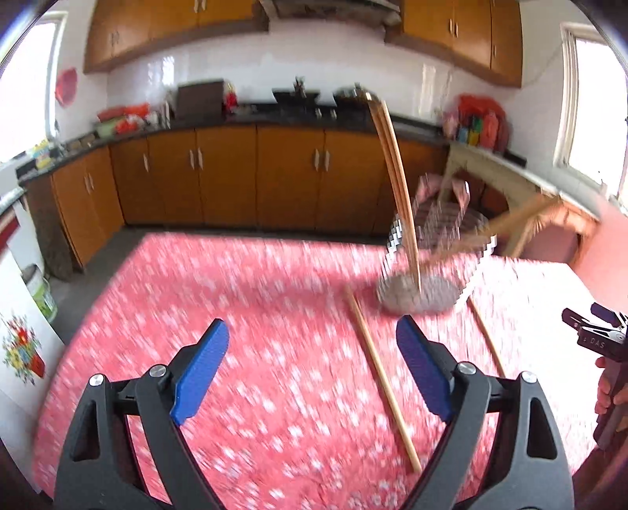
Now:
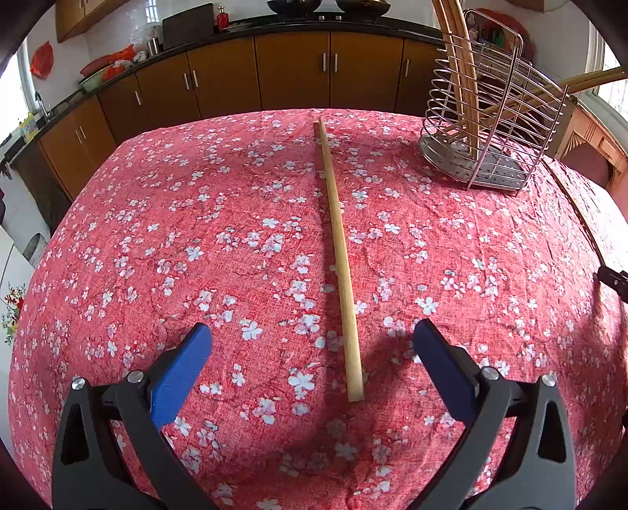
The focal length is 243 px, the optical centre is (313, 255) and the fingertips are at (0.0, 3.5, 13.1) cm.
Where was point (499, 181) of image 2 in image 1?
[434, 305]
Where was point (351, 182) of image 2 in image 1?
[326, 319]
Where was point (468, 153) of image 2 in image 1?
[413, 285]
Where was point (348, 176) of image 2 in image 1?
[324, 315]
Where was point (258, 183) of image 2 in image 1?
[267, 315]
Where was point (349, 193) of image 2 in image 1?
[324, 328]
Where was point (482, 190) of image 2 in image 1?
[418, 314]
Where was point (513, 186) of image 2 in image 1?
[446, 307]
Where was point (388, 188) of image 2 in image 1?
[349, 323]
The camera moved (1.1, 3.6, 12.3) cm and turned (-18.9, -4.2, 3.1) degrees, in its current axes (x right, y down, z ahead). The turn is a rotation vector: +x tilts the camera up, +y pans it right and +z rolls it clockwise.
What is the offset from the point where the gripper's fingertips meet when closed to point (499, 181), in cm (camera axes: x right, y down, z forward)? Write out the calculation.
Same point in image 1: (434, 305)
Lens distortion: too large to triangulate
Depth by eye: about 18.1 cm
Right of the camera: about 18.6 cm
Down from the camera: about -7.3 cm
Offset = (right, down, depth) - fingertips = (18.6, -7.3, 18.1) - (0.0, 3.5, 13.1) = (18.6, -10.8, 5.0) cm
Would closing now pinch that exact spot? no
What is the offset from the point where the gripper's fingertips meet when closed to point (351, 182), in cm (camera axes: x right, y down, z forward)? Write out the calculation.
Same point in image 1: (326, 319)
Lens distortion: too large to triangulate
Depth by eye: about 18.3 cm
Right of the camera: about 2.9 cm
Down from the camera: about -5.7 cm
Offset = (right, down, depth) - fingertips = (2.9, -5.7, 18.3) - (0.0, 3.5, 13.1) = (2.9, -9.2, 5.2) cm
Would closing now pinch that exact spot? no
